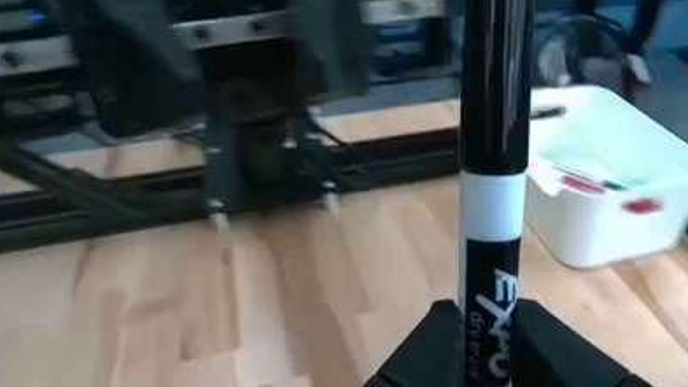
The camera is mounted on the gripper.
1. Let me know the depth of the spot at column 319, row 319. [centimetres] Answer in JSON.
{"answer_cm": 44.7}
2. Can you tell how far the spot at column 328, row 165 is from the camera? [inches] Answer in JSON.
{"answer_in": 23.2}
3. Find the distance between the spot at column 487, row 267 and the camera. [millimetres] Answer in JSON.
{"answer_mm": 94}
